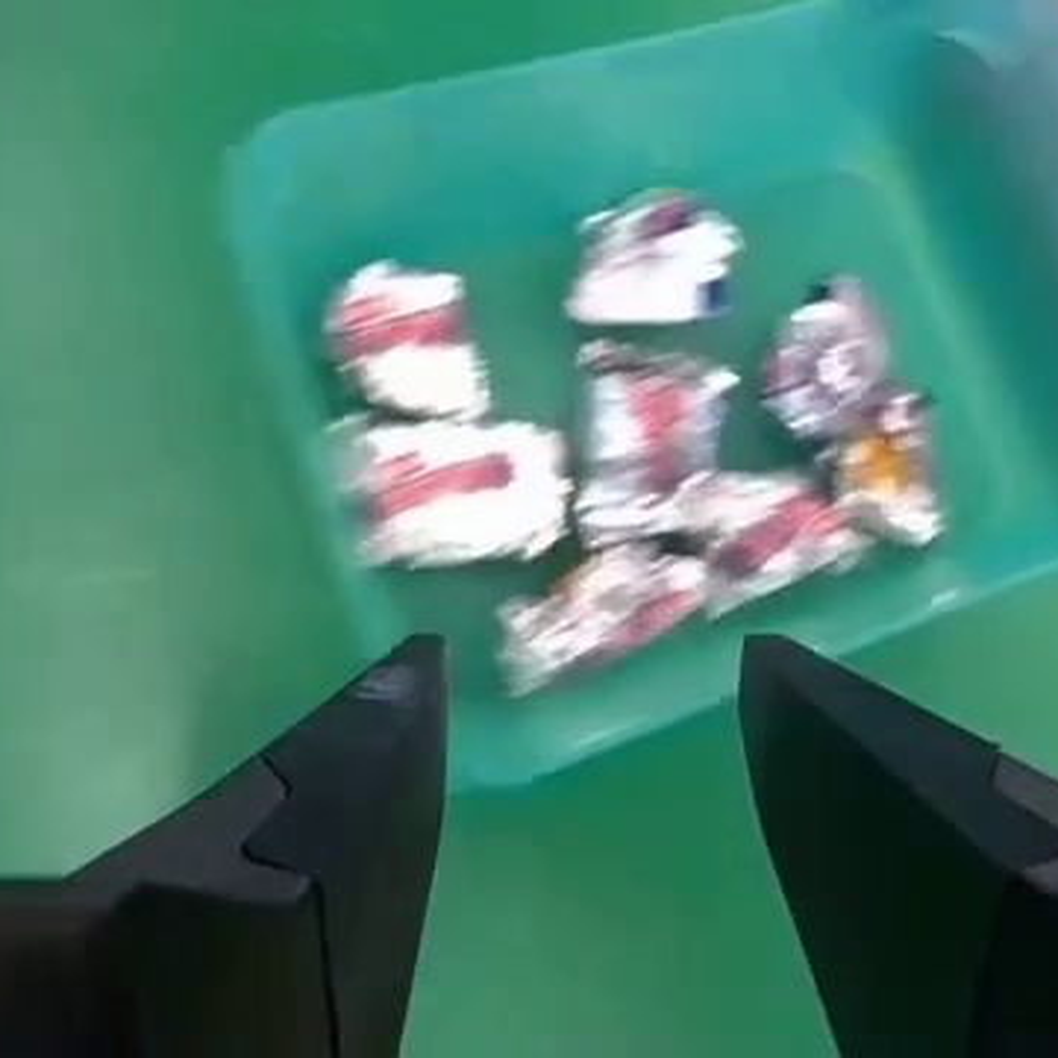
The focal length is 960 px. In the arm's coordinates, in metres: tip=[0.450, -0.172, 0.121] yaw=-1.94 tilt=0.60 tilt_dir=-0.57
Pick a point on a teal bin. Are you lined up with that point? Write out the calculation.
Teal bin: at (894, 130)
Spot straight below the gripper: (504, 722)
Gap right in the image: about 0.097 m
Gap up in the image: about 0.150 m
Image right, in the arm's axes = (cos(yaw), sin(yaw)) = (cos(-1.94), sin(-1.94)) = (-0.361, -0.933)
Image up, in the arm's axes = (-sin(yaw), cos(yaw)) = (0.933, -0.361)
Move = gap right * image right + gap up * image up = 0.097 * (-0.361, -0.933) + 0.150 * (0.933, -0.361) = (0.105, -0.145) m
Goal = tip + move = (0.450, -0.172) + (0.105, -0.145) = (0.555, -0.317) m
Length of the move = sqrt(0.105^2 + (-0.145)^2) = 0.179 m
Lined up (within 0.02 m)? 0.179 >= 0.02, so no
